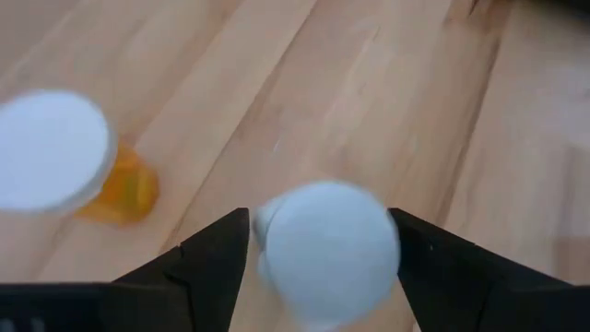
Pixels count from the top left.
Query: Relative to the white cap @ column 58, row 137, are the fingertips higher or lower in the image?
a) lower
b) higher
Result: a
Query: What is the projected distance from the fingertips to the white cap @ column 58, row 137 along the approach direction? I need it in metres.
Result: 0.010 m.
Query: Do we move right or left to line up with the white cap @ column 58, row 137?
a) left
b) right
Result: a
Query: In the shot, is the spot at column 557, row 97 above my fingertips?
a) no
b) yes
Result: b
